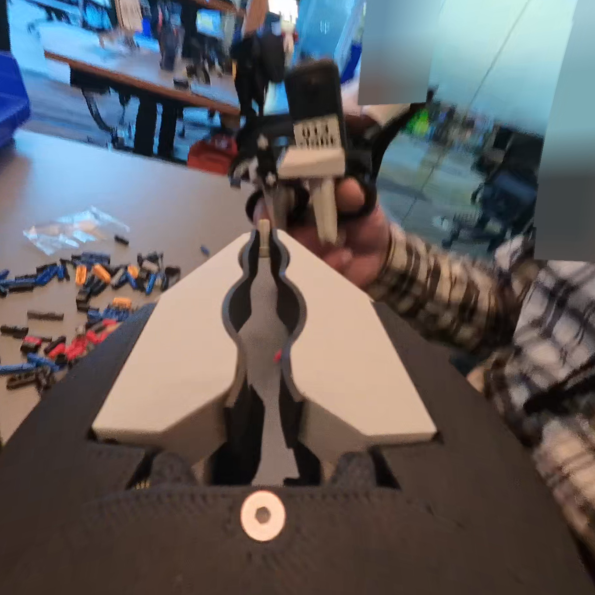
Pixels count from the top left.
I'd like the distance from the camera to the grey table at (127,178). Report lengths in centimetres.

About 46.5 cm.

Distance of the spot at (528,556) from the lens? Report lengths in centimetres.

About 5.5 cm.

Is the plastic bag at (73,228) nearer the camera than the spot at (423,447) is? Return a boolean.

False

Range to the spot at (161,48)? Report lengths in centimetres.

About 156.1 cm.

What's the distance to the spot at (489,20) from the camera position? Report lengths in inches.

About 97.6 in.

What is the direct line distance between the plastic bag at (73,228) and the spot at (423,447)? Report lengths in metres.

About 0.371 m.

